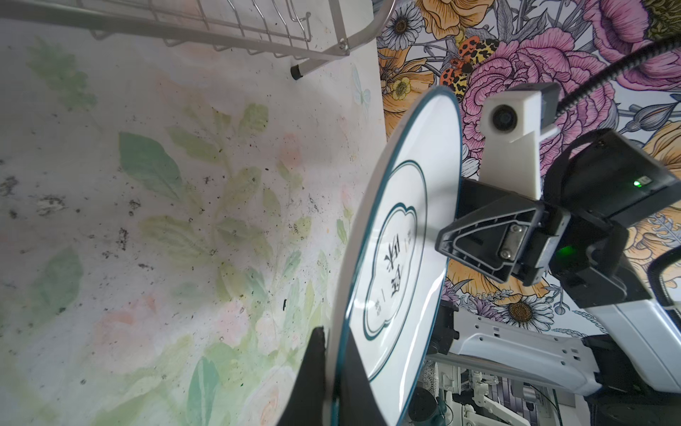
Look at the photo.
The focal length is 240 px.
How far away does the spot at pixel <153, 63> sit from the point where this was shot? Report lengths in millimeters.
approximately 177 millimeters
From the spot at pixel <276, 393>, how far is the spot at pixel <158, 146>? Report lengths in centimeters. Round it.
approximately 25 centimeters
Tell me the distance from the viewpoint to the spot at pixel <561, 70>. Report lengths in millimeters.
approximately 561 millimeters
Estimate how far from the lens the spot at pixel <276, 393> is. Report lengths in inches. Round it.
approximately 10 inches
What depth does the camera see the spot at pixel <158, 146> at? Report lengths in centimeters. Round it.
approximately 18 centimeters
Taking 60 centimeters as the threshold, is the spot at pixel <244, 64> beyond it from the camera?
no
